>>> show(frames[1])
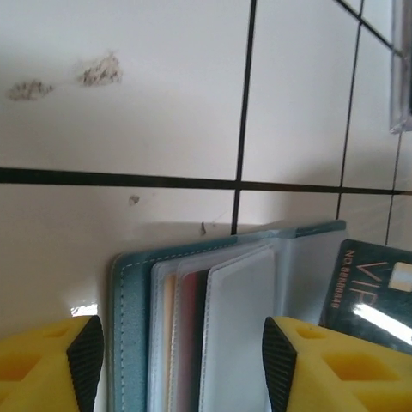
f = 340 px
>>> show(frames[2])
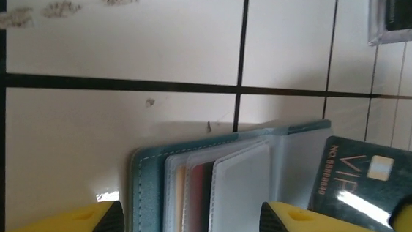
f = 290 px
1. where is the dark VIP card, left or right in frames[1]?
Right
